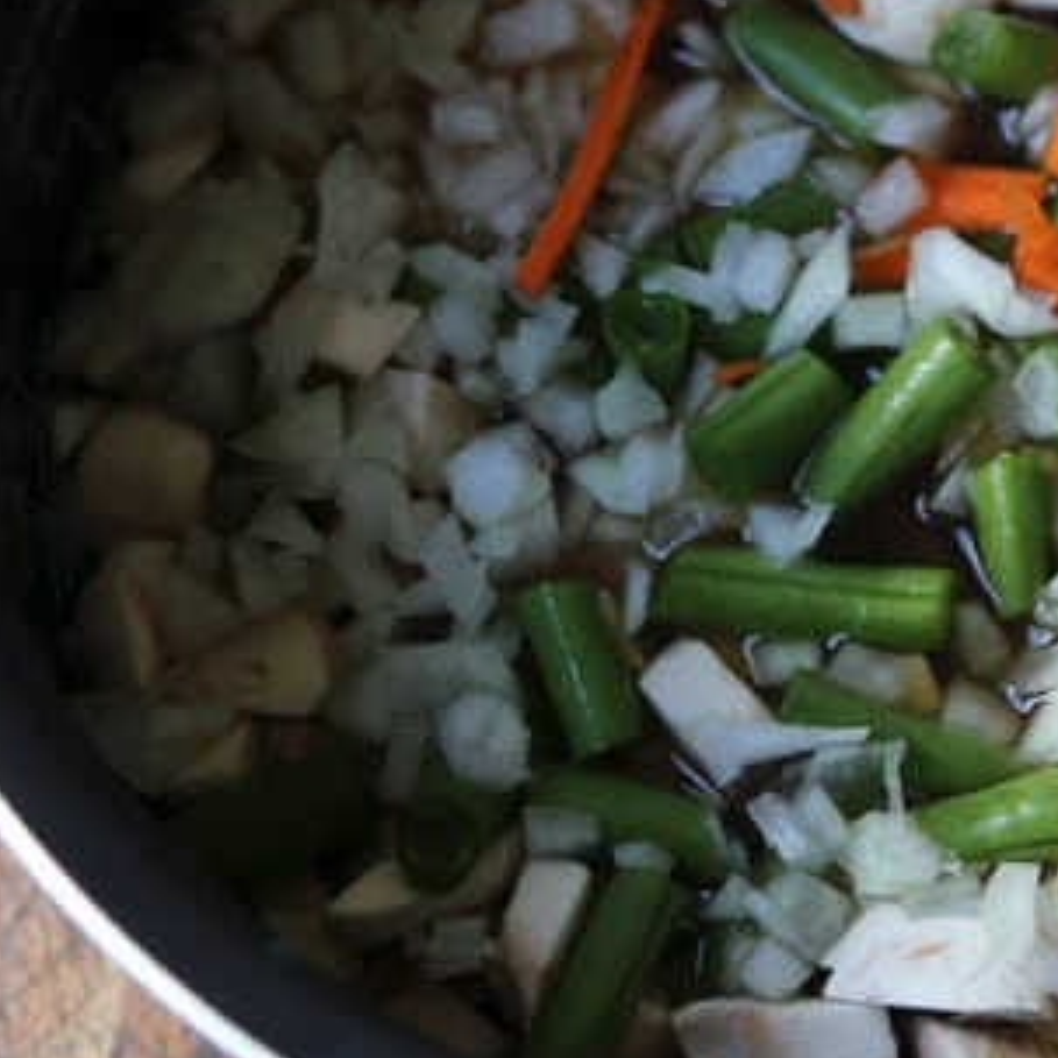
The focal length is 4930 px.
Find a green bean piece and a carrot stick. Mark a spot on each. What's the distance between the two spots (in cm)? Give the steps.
Green bean piece: at (804, 598), depth ≈ 50.4 cm
Carrot stick: at (595, 141), depth ≈ 52.9 cm
Gap in the image plane ≈ 5.3 cm
Depth gap = 52.9 - 50.4 = 2.5 cm
Total distance = √(gap in the image plane² + depth gap²) = √(5.3² + 2.5²) = 5.9 cm
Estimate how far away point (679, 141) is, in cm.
53.3
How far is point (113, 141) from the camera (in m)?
0.530
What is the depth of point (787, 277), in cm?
52.3
